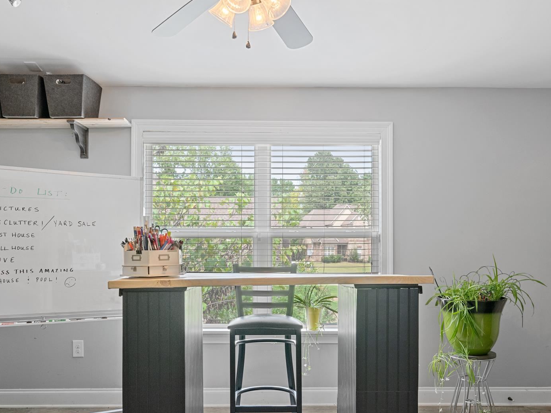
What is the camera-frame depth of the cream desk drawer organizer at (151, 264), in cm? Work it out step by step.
Edge pixels: (122, 265), (180, 265)
Real size across the view: about 26.4 cm
Size in pixels = 180 - 122 = 58 px
Focal length: about 560 px
Distance from the camera = focal length * real size / size in pixels = 560 * 26.4 / 58 = 254.9 cm
